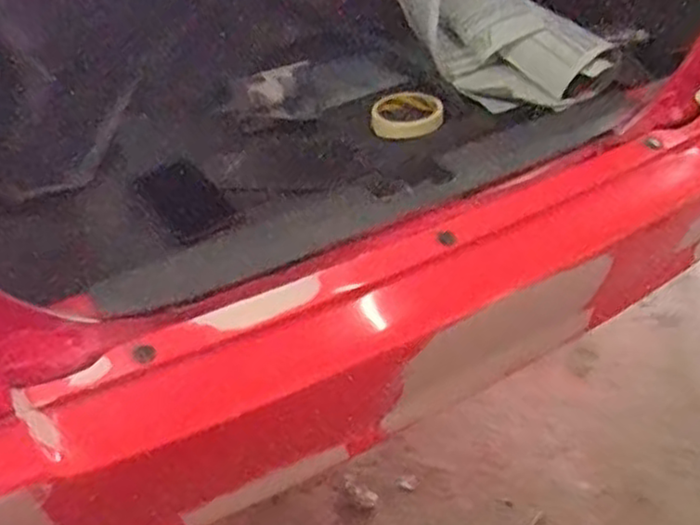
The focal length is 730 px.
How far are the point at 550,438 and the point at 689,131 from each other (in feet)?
2.73

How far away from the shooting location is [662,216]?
0.83 metres

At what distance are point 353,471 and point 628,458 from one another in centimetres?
56.7

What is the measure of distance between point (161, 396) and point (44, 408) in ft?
0.30

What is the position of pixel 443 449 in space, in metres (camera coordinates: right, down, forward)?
(0.196, 0.393, 1.527)

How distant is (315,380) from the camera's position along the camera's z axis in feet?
2.11

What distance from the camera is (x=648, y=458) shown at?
150.0cm

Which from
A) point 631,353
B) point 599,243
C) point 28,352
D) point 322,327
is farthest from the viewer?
point 631,353

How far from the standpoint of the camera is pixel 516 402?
1.56m

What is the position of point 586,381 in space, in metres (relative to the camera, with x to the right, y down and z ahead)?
(0.519, 0.262, 1.599)

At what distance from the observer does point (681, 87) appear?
88.2cm

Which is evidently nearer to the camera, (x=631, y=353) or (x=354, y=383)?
(x=354, y=383)

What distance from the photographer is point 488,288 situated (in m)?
0.74

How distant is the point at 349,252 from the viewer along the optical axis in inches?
27.38

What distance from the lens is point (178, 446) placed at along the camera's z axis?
1.983 feet

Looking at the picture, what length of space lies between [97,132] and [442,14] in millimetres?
522

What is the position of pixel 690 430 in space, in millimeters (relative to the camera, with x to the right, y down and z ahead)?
(721, 357, 1541)

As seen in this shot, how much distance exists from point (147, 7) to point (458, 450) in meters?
1.04

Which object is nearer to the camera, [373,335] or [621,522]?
[373,335]

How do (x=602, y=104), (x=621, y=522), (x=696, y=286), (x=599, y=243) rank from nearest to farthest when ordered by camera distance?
(x=599, y=243), (x=602, y=104), (x=621, y=522), (x=696, y=286)

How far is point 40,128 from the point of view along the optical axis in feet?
3.03

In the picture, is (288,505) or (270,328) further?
(288,505)

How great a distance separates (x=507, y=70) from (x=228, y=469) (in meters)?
0.70
